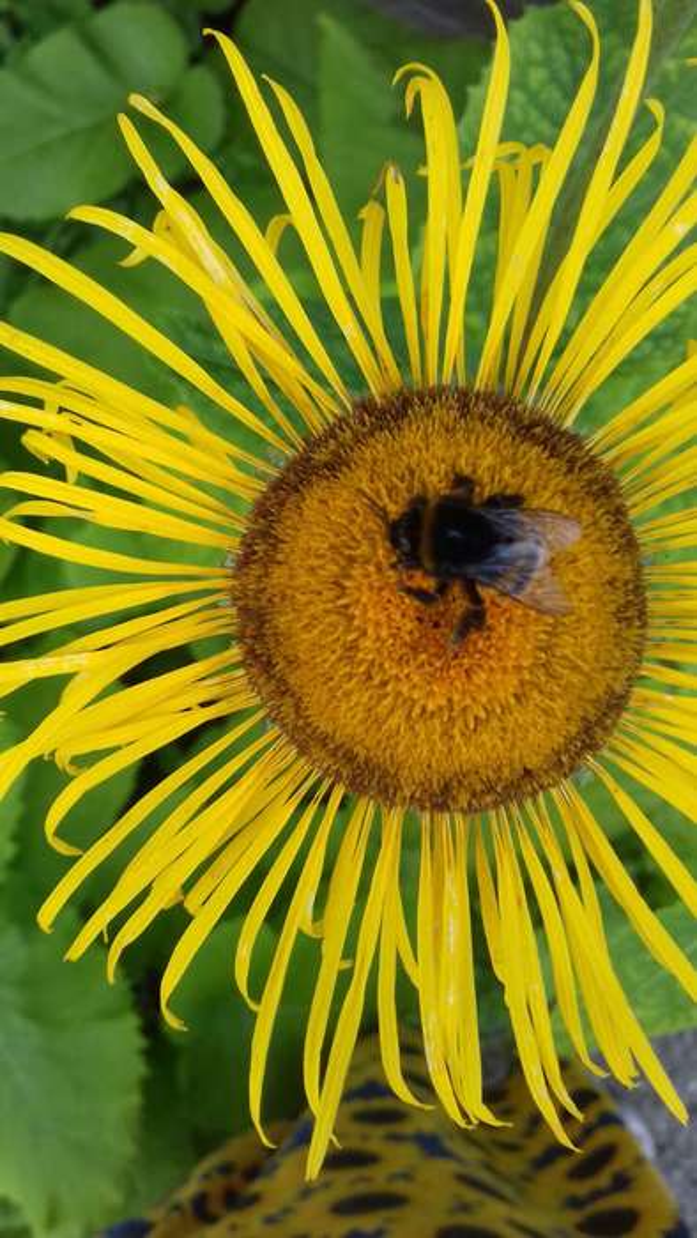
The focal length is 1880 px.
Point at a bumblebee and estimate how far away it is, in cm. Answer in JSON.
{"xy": [482, 550], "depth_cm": 18.2}
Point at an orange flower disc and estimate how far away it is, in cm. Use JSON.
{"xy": [398, 644], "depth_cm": 18.9}
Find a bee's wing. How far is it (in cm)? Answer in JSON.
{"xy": [524, 575], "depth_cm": 18.0}
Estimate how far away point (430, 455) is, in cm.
19.2
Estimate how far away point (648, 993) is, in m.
0.242
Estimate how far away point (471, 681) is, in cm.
18.8
